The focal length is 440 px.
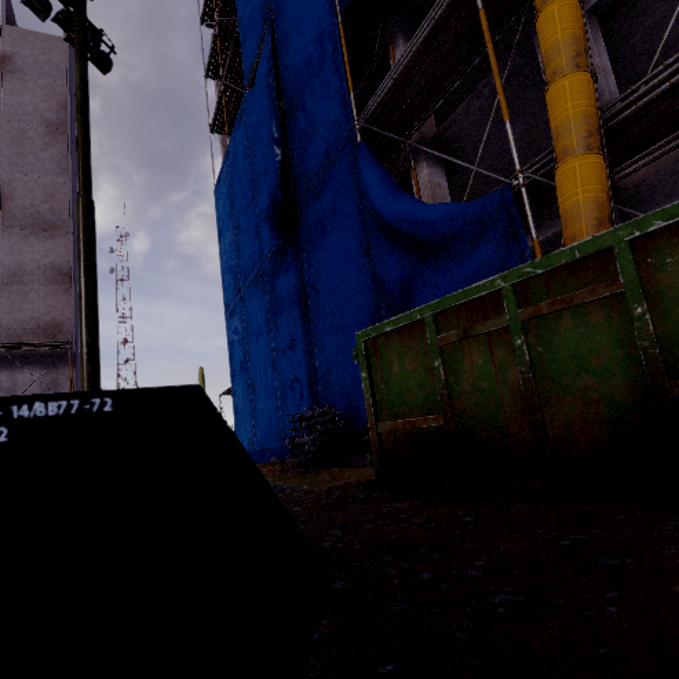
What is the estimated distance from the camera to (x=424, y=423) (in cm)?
413

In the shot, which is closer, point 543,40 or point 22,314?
point 543,40

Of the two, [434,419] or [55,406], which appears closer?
[55,406]

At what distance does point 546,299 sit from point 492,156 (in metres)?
10.6

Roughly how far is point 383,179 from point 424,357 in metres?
6.25

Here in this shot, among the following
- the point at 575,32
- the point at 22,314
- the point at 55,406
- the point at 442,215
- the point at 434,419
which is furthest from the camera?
the point at 22,314

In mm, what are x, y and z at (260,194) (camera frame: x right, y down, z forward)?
(-3074, -5606, 17134)

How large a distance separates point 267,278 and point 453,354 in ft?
47.3

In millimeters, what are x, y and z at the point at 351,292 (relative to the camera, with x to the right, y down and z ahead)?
(299, -1196, 11391)

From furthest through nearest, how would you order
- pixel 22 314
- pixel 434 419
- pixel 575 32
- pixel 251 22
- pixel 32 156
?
pixel 32 156, pixel 22 314, pixel 251 22, pixel 575 32, pixel 434 419

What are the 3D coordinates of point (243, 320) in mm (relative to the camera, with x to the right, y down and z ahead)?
(-4733, -935, 21311)

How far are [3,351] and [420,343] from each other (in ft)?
95.0

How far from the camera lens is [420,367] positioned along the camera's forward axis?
425 cm

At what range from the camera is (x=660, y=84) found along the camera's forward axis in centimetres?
529

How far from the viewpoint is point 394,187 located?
30.0 feet

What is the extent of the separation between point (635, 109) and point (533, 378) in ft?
13.4

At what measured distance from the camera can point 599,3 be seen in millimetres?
7735

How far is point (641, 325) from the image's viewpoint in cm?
282

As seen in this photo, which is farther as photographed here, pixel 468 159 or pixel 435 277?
pixel 468 159

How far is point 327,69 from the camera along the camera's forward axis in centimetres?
1232

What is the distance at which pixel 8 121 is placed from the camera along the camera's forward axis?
2969 centimetres

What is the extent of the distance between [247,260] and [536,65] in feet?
45.2

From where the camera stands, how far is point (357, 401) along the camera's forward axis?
11.3 m
